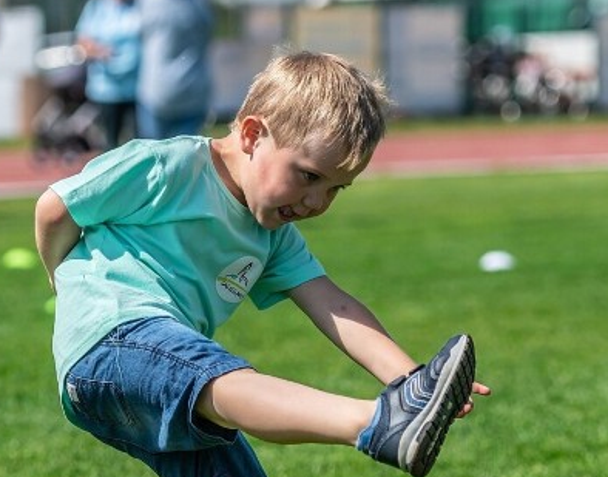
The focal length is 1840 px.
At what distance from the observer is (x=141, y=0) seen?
48.8 ft

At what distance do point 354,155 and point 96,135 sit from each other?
24585 millimetres

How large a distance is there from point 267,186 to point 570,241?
36.4 feet

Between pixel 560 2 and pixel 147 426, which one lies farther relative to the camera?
pixel 560 2

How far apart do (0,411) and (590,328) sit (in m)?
3.68

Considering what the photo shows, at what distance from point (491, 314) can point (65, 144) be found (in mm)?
17965

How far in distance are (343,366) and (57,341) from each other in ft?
16.5

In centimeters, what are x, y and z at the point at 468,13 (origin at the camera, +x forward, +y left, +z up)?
(4782, -425, 581)

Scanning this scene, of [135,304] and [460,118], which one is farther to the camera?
[460,118]

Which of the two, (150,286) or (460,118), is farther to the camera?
(460,118)

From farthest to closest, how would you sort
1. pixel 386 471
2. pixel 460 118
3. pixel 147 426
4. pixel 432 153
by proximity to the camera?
pixel 460 118
pixel 432 153
pixel 386 471
pixel 147 426

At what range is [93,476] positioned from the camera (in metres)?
6.78

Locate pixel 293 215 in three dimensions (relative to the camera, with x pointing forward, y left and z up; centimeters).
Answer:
(406, 2, 5)

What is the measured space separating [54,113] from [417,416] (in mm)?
25620

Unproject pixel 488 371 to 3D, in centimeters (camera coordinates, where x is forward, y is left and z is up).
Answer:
(884, -89, -64)

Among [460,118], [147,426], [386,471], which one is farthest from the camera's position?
[460,118]

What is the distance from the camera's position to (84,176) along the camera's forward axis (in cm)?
410

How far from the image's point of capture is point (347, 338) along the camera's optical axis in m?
4.20

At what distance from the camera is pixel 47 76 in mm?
36393

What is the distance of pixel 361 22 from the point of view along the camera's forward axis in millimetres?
43201

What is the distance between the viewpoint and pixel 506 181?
75.1 ft

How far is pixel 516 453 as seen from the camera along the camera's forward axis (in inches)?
278

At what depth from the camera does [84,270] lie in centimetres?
412
